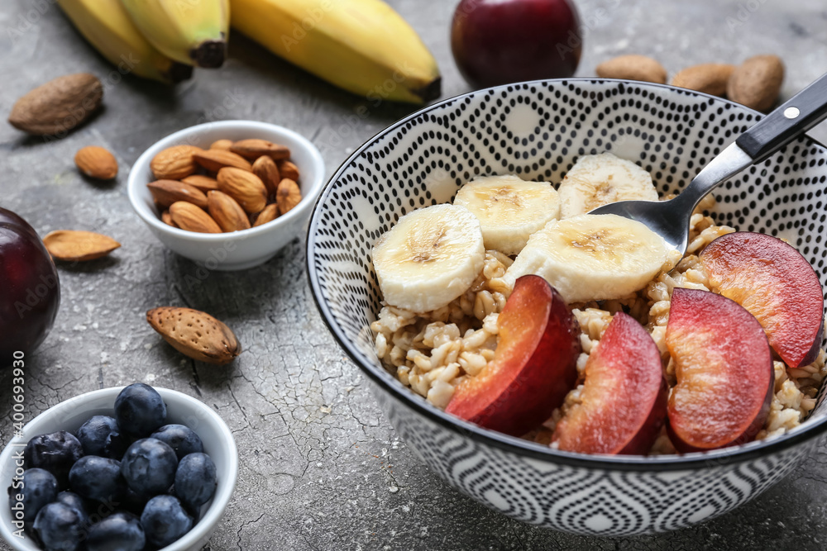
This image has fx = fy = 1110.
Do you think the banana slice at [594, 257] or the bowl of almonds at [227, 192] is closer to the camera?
The banana slice is closest.
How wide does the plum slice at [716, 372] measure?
Looks like 2.5 centimetres.
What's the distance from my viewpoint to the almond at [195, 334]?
About 35.1 centimetres.
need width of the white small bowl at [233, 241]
It's about 6.6 centimetres across.
